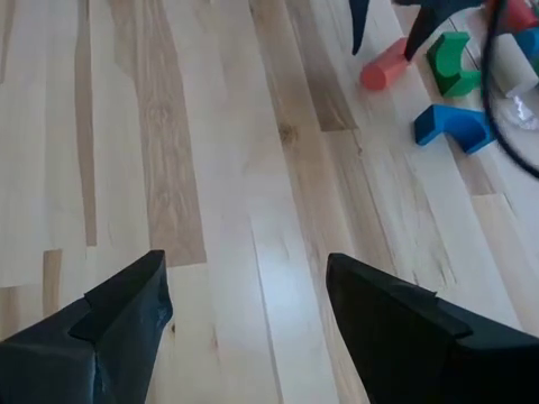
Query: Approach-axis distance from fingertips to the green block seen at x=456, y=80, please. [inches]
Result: 11.8 in
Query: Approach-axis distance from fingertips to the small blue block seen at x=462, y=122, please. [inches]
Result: 10.5 in
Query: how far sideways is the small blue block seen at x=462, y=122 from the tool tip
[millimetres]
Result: 230 mm to the right
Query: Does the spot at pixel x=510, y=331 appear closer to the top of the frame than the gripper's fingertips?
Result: no
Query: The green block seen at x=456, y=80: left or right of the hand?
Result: right
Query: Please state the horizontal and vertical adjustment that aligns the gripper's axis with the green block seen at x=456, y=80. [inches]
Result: 9.3 in to the right; 1.8 in up
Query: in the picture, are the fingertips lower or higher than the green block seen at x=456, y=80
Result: lower
